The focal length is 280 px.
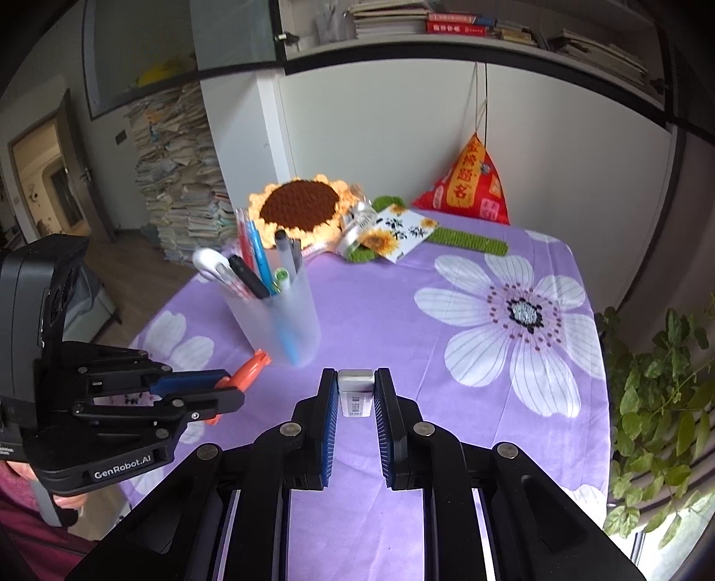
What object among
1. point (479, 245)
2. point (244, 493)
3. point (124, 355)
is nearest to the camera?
point (244, 493)

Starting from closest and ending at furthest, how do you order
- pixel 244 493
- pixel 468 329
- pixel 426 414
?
pixel 244 493
pixel 426 414
pixel 468 329

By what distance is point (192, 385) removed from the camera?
154 mm

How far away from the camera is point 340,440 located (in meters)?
0.207

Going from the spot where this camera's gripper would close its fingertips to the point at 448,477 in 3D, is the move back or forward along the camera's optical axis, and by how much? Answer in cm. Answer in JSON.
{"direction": "back", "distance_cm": 7.1}

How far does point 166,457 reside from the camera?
9.3 centimetres

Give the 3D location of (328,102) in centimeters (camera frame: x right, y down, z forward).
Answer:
(-6.7, -51.4, 55.8)

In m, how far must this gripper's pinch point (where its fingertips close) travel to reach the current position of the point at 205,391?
0.094

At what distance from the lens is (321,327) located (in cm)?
29.9

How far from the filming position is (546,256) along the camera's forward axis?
0.354 meters

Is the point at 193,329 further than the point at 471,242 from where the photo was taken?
No

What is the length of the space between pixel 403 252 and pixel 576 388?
0.265 metres

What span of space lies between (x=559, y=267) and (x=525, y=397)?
24.1 centimetres

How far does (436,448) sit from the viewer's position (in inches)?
2.76

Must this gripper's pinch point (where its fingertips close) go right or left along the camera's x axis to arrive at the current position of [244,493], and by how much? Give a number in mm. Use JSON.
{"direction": "left", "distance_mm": 28}

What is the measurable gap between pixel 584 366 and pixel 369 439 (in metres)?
0.241

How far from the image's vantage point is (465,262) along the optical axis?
1.172 ft

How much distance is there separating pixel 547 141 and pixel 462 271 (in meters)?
0.438

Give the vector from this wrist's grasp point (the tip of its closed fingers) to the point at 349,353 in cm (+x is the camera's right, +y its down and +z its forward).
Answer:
(-0.7, 1.1, 14.1)

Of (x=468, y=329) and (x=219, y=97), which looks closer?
(x=468, y=329)

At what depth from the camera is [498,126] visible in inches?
17.85

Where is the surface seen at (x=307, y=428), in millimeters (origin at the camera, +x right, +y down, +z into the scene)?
(-16, 41, 84)

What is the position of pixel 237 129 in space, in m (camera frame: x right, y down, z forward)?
(-0.337, -0.506, 0.621)

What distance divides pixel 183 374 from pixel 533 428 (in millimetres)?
278

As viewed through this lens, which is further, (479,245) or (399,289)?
(479,245)

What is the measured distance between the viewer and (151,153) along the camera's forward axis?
3.037 feet

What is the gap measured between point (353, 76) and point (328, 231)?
44.6 cm
